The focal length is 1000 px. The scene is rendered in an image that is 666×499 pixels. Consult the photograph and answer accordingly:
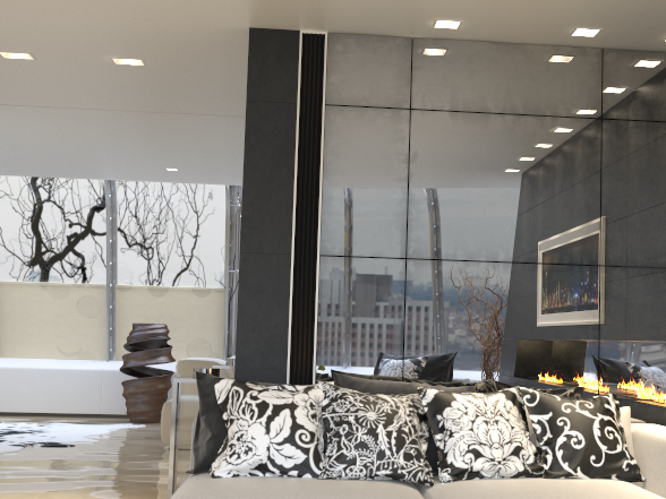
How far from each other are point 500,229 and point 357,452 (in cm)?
172

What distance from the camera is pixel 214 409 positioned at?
16.9 ft

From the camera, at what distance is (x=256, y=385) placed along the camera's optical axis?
509cm

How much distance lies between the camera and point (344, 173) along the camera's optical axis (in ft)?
19.0

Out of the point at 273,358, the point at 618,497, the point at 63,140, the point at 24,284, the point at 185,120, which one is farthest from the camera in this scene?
the point at 24,284

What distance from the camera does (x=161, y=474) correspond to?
8.08m

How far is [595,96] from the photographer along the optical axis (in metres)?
5.89

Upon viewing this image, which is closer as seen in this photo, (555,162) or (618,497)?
(618,497)

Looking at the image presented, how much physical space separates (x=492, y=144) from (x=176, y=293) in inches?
328

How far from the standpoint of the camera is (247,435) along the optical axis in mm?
4825

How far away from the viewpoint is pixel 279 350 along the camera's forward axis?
225 inches

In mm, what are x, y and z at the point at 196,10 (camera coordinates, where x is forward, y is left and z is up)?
(5608, 749, 1318)

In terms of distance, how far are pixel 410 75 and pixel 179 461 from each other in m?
2.58

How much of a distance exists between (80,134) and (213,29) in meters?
3.72

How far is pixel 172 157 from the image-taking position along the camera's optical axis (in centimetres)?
1038

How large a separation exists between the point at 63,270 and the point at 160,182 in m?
1.77

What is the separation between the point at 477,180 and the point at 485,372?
112cm

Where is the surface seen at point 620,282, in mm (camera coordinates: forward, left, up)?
(5800, -1685, -193)

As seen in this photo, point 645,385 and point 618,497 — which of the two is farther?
point 645,385

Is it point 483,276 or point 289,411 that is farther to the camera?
point 483,276

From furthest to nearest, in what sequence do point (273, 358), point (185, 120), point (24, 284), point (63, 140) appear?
point (24, 284) → point (63, 140) → point (185, 120) → point (273, 358)

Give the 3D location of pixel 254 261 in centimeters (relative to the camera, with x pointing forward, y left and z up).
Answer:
(575, 44, -7)

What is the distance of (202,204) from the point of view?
1333 centimetres
